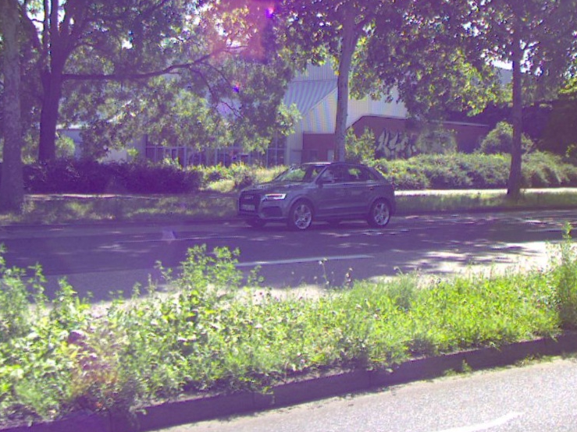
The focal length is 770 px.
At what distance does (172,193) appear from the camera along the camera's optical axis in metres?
24.8

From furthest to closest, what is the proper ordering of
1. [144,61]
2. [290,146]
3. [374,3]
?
1. [290,146]
2. [144,61]
3. [374,3]

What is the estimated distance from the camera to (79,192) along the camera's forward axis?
23.3 metres

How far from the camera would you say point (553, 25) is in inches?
1353

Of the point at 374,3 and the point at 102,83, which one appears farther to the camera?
the point at 102,83

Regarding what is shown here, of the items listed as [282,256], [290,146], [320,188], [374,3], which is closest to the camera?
[282,256]

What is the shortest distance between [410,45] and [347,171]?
13164mm

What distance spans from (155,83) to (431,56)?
465 inches

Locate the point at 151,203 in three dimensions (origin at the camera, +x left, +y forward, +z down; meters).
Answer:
(3.93, 21.58, -0.34)

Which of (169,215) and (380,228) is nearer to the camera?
(380,228)

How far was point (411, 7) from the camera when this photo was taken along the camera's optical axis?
3059 cm

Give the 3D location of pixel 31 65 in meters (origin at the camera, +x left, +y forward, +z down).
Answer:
(9.24, 26.48, -5.17)

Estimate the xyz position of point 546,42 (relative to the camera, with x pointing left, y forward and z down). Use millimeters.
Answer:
(-11453, 35733, -7568)

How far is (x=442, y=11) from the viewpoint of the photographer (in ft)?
92.7

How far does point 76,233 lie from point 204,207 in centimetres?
607

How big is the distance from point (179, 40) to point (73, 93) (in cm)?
602

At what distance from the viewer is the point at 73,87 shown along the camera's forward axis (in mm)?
35648

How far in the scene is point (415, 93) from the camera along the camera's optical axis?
35.2 metres

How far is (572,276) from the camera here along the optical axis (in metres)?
7.67

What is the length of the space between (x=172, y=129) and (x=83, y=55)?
19.0 feet

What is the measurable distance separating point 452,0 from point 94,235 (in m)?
17.6

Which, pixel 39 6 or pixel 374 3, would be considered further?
pixel 39 6

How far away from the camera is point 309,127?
48.3 meters
